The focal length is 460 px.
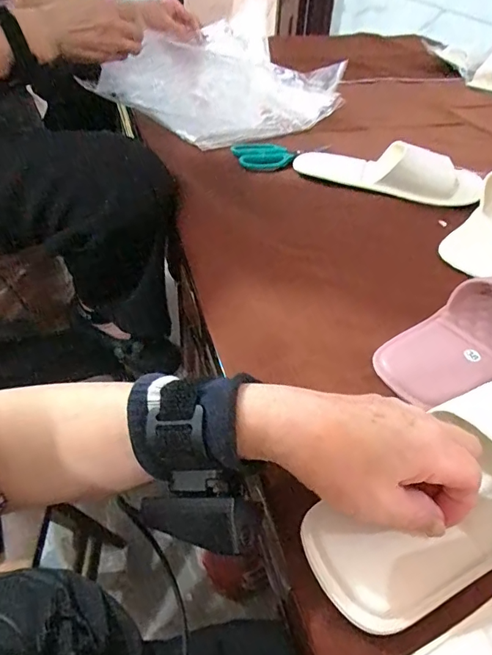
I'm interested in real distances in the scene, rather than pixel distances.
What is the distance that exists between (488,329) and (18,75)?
2.341 feet

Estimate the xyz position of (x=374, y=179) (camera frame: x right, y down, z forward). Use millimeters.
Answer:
(170, -196, 614)

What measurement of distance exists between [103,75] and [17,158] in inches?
8.35

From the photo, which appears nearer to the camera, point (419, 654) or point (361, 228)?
point (419, 654)

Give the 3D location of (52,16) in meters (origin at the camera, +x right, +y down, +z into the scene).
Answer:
(-0.237, -0.382, 0.581)

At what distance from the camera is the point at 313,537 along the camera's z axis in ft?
0.824

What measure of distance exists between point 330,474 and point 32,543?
0.522 m

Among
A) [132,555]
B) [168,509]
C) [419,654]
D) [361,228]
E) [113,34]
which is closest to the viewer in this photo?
[419,654]

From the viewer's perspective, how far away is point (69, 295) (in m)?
0.839

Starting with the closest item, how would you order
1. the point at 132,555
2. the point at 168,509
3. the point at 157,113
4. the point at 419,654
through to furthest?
1. the point at 419,654
2. the point at 168,509
3. the point at 157,113
4. the point at 132,555

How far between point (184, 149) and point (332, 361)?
1.568 ft

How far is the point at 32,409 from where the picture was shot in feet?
0.931

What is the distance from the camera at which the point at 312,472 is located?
22.3cm

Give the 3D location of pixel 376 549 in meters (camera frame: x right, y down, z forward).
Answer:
(0.072, 0.121, 0.247)

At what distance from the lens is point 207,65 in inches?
29.25

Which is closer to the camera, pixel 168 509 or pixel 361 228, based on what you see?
pixel 168 509

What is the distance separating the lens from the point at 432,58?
45.67 inches

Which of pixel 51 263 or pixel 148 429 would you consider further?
pixel 51 263

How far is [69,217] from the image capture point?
76.9 centimetres

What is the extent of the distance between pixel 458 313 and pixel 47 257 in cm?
64.0

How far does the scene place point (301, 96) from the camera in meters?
0.823

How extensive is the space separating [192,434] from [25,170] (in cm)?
62.8

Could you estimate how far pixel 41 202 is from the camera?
0.769 m
